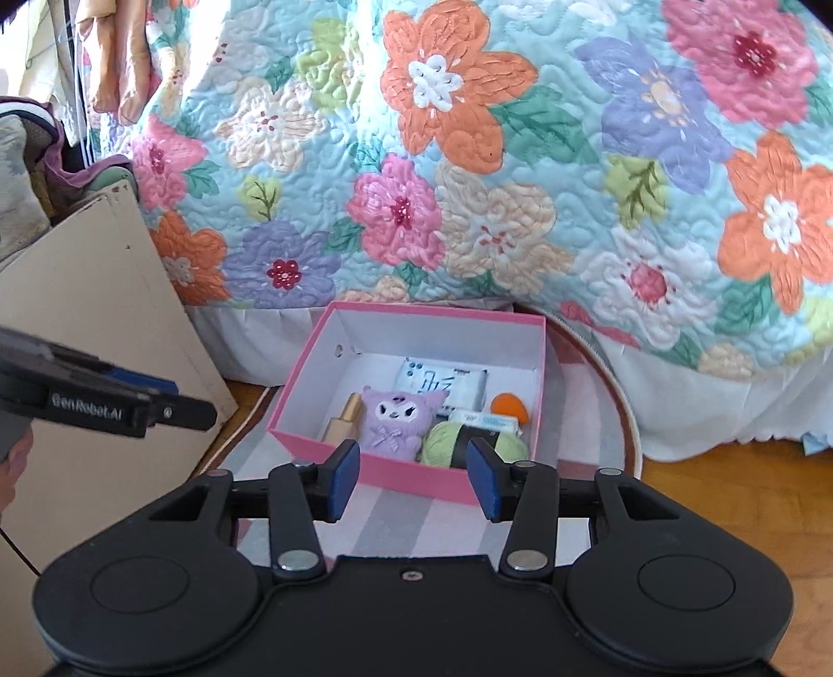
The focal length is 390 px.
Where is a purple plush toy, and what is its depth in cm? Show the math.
Position in the image: (396, 420)
Opposite edges: (361, 422), (430, 426)
Size in the image = sqrt((430 - 361)**2 + (426 - 422)**2) = 69 px
Real size ~ 8.4 cm
Depth = focal length * real size / size in the image = 390 * 8.4 / 69 = 47.5 cm
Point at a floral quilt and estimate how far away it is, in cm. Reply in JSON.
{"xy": [469, 155], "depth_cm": 32.3}
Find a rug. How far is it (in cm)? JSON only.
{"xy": [406, 526], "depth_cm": 42.2}
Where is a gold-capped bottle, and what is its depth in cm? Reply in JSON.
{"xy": [344, 420], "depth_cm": 50.3}
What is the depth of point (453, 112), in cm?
30.0
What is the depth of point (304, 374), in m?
0.480
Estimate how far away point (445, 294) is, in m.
0.511
